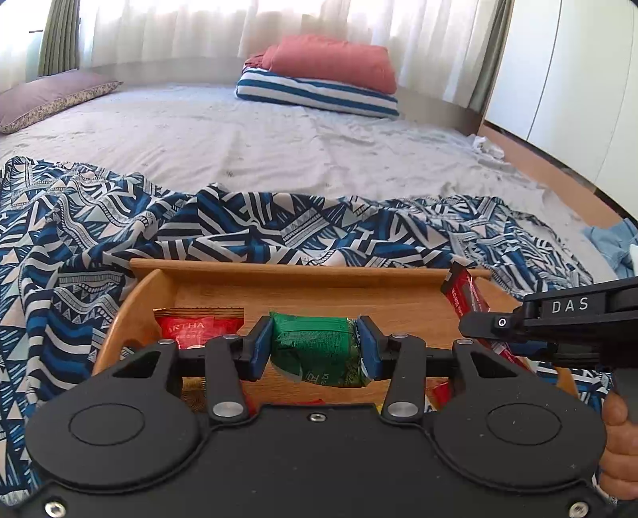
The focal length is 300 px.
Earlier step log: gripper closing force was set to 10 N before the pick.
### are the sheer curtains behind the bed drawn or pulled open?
The sheer curtains are drawn across the window.

### What distance is the grey bedsheet near (239, 135) from the camera at? In cm, please.
59.7

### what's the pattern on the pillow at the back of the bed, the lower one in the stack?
It has blue and white stripes.

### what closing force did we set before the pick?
The closing force was set to 10 N.

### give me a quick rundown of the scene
A black gripper is holding a green packet over a wooden tray with some red packets in it. The tray sits on a bed with a patterned blanket, a pale sheet and a few pillows. Behind it are sheer curtains, with white cabinets on the right and part of a hand at the right edge.

### Is the wooden tray near (303, 271) or is the green snack packet near (317, 350) the farther one from the camera?
wooden tray

